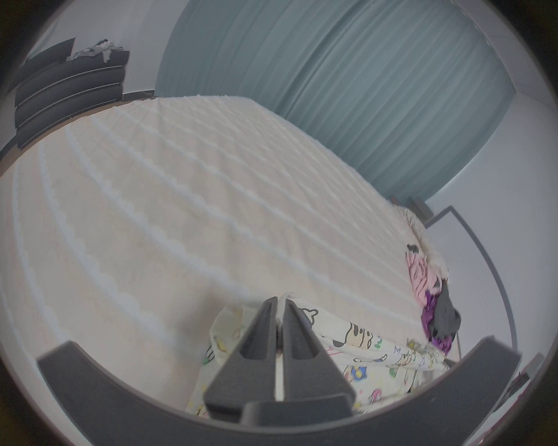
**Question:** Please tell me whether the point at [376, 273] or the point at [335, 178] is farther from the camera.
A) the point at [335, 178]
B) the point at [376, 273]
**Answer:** A

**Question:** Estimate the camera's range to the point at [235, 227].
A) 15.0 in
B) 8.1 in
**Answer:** B

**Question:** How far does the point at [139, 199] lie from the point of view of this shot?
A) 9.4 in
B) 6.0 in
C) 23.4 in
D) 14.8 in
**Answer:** B

